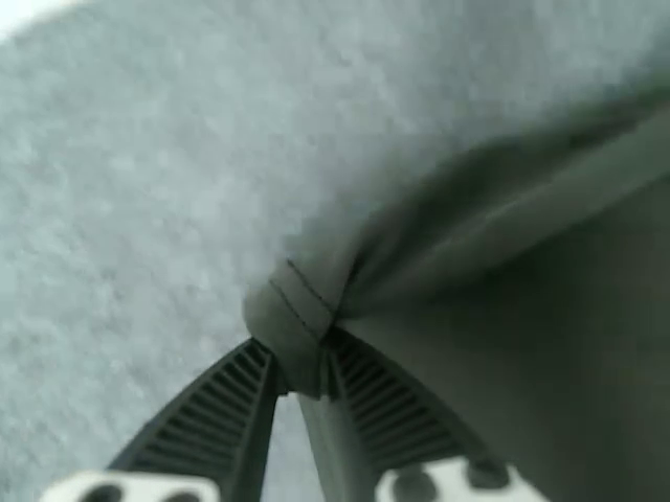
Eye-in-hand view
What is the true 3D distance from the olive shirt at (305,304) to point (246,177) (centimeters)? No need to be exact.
6
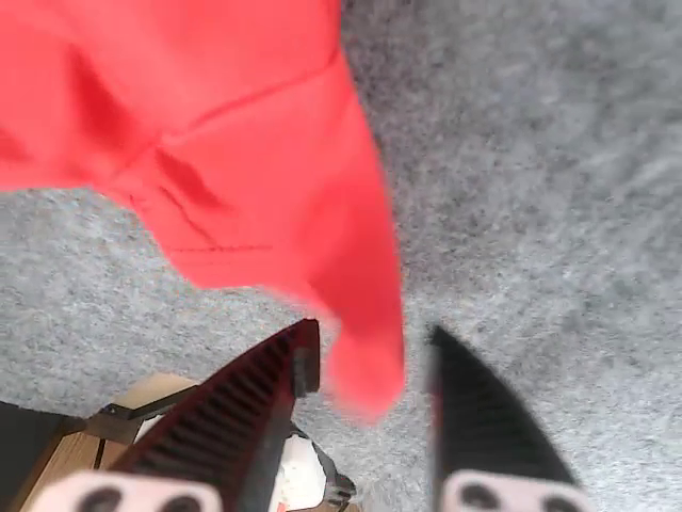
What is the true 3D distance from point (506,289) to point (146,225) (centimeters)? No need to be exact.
12
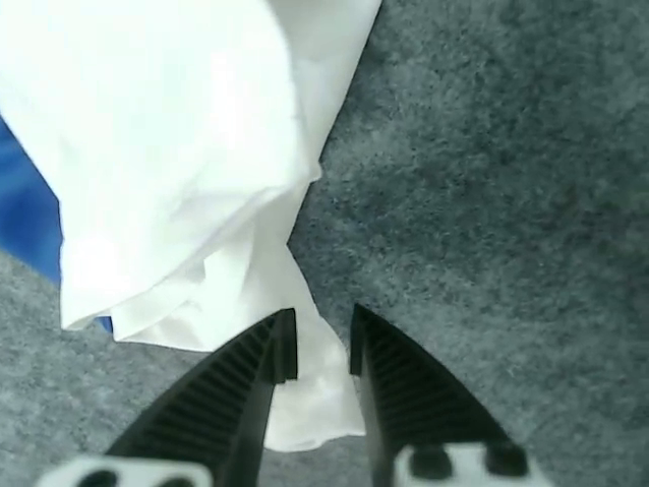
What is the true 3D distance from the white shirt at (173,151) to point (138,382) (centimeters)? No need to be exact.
12
